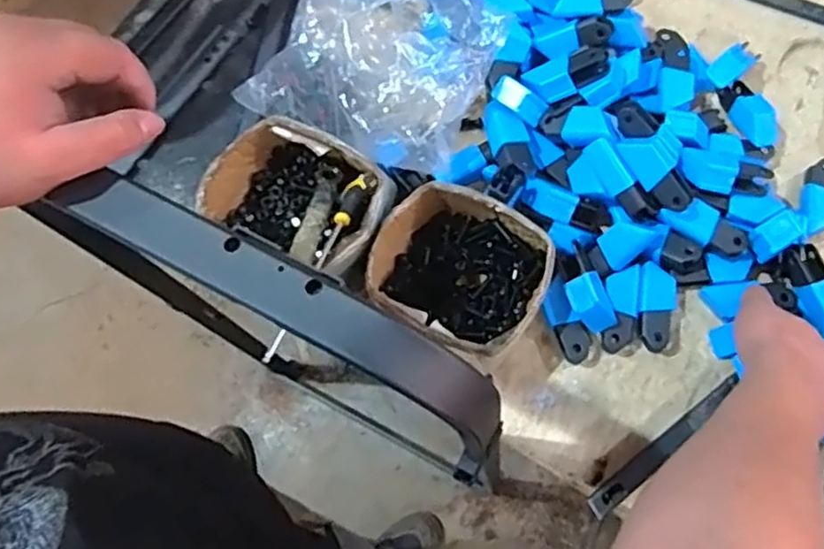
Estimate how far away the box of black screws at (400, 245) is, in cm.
64.0
